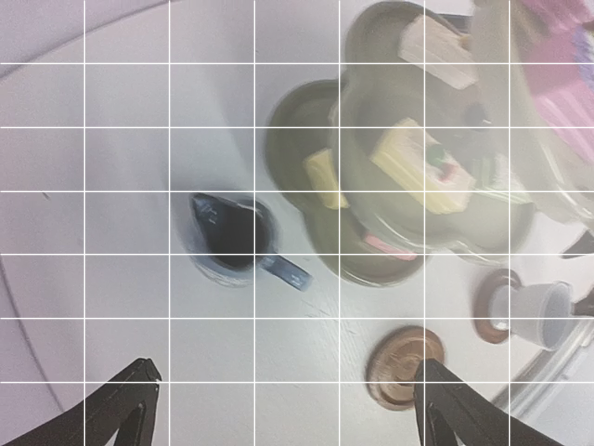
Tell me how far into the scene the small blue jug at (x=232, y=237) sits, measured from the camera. 25.4 centimetres
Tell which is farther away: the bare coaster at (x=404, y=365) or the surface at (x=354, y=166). The bare coaster at (x=404, y=365)
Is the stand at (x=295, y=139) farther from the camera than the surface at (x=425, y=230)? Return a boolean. True
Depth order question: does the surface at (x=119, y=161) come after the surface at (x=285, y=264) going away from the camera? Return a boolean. True
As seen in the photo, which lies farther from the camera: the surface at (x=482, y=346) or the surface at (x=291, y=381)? The surface at (x=482, y=346)
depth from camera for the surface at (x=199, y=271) 30.9 centimetres
